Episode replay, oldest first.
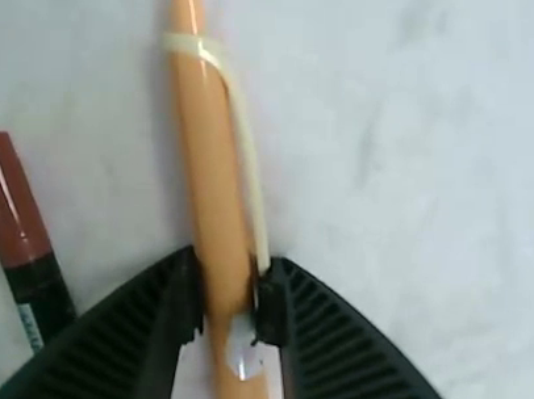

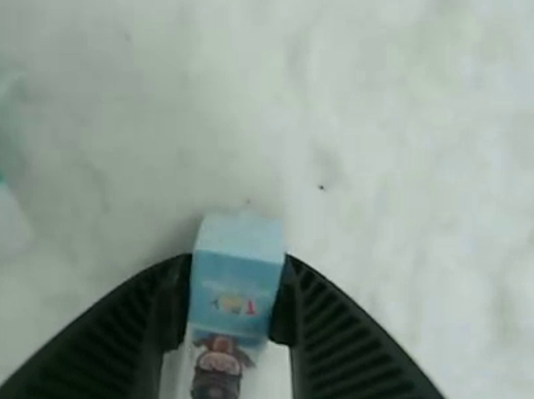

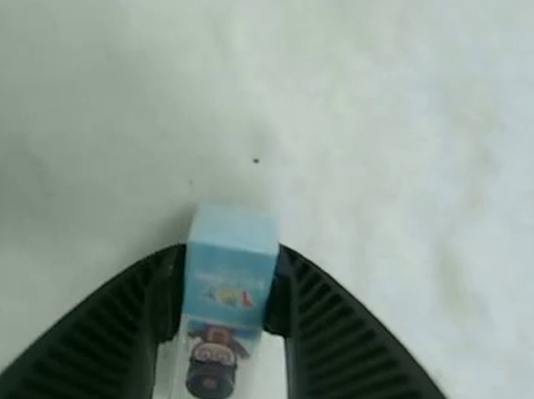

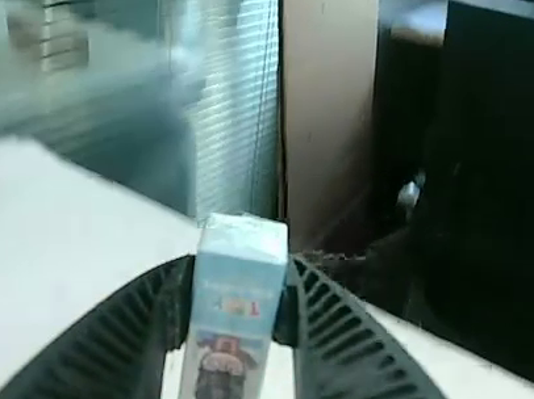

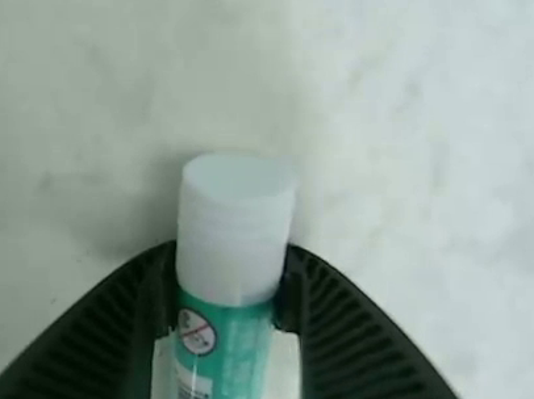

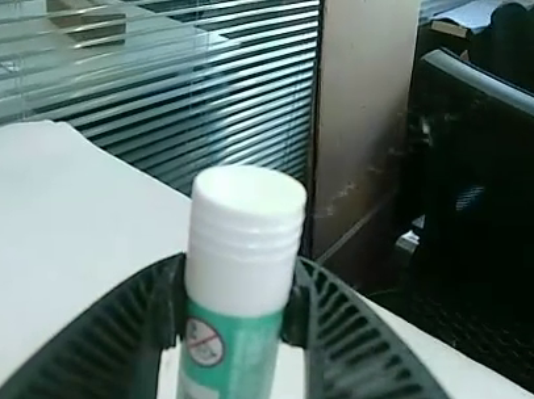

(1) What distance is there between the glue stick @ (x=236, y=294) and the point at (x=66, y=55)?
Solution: ~69.7 cm.
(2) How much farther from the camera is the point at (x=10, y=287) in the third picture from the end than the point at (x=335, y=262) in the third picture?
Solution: 35.9 cm.
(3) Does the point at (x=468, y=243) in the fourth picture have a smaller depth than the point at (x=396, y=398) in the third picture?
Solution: No.
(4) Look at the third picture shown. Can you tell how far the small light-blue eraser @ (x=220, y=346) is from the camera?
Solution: ~12.4 cm.
